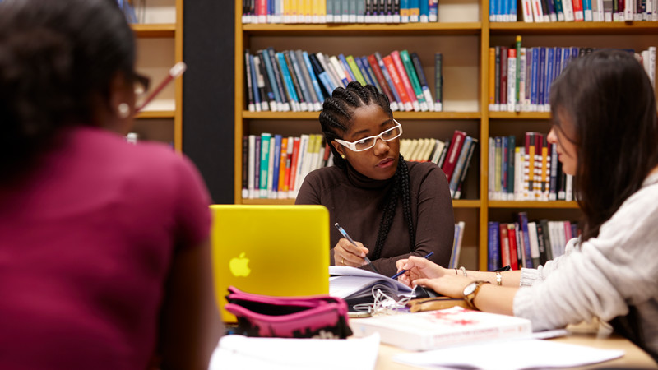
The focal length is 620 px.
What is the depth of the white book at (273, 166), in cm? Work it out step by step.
Edges: (276, 135), (271, 198)
Physical size ≈ 32.1 cm
Size in the image = √((276 − 271)² + (198 − 135)²) = 63 px
Distance = focal length × physical size / size in the image = 620 × 32.1 / 63 = 315.9 cm
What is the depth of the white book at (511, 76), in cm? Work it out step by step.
Edges: (511, 48), (511, 111)
Physical size ≈ 30.9 cm
Size in the image = 111 − 48 = 63 px
Distance = focal length × physical size / size in the image = 620 × 30.9 / 63 = 304.1 cm
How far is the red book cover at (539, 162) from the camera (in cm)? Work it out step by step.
Edges: (541, 134), (538, 199)
Physical size ≈ 32.3 cm
Size in the image = √((541 − 538)² + (199 − 134)²) = 65 px
Distance = focal length × physical size / size in the image = 620 × 32.3 / 65 = 308.1 cm
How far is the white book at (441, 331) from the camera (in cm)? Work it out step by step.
Edges: (356, 335), (514, 317)
Physical size ≈ 28.2 cm
Size in the image = √((514 − 356)² + (335 − 317)²) = 159 px
Distance = focal length × physical size / size in the image = 620 × 28.2 / 159 = 110.0 cm
